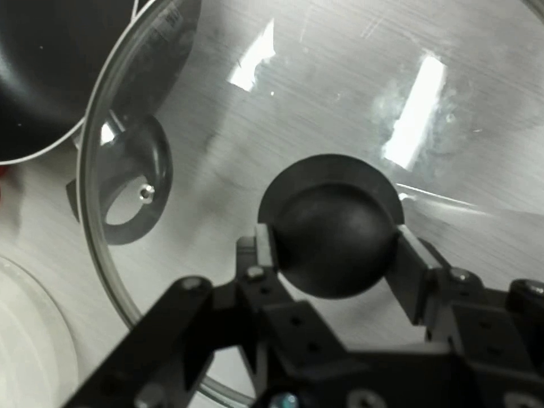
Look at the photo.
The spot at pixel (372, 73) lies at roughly 292 mm from the camera.
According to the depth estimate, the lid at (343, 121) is 305 mm from the camera.
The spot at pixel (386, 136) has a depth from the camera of 299 mm.
